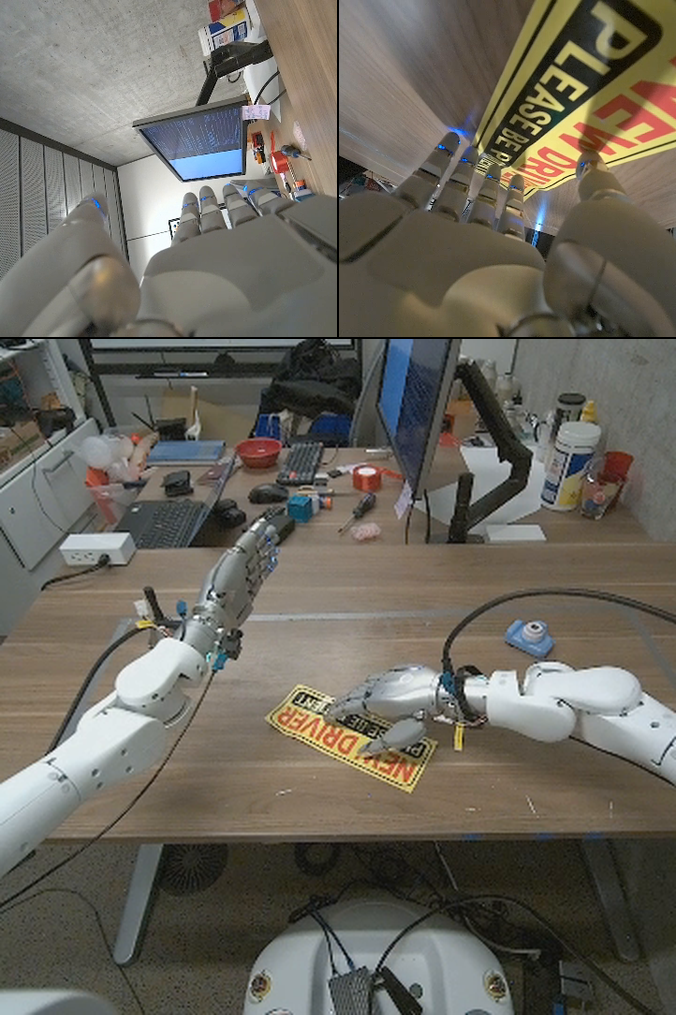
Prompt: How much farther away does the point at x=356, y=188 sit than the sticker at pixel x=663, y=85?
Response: 199.2 cm

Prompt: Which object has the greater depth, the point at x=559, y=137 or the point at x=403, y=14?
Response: the point at x=559, y=137

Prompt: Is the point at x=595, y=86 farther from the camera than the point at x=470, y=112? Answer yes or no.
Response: no

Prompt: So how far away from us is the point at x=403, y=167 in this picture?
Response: 45.6 cm

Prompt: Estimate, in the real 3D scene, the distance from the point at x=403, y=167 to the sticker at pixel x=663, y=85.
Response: 47.2 cm

